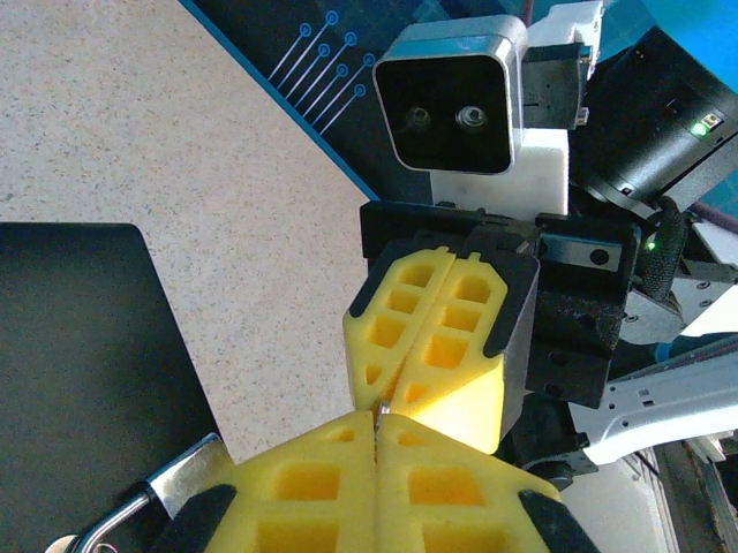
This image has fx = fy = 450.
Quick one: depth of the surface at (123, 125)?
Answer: 17.2 in
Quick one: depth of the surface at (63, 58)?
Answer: 16.9 in
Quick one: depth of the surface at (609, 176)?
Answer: 7.9 in
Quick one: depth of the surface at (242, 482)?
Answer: 2.5 in
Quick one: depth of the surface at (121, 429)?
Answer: 5.7 in
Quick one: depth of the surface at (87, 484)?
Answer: 5.1 in
